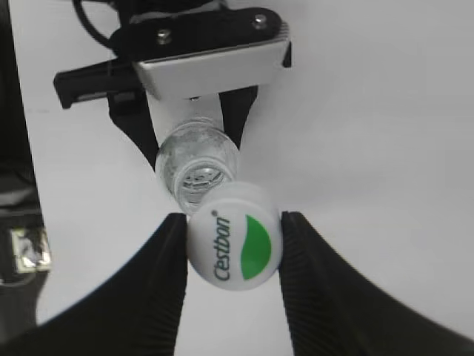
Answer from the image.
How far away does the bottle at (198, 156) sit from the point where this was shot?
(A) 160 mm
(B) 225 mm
B
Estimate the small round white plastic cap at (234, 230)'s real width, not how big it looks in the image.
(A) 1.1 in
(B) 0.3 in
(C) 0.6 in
A
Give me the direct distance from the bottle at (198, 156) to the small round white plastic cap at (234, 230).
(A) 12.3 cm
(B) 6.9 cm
A
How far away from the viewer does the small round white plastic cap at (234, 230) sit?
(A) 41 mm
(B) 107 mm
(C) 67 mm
B
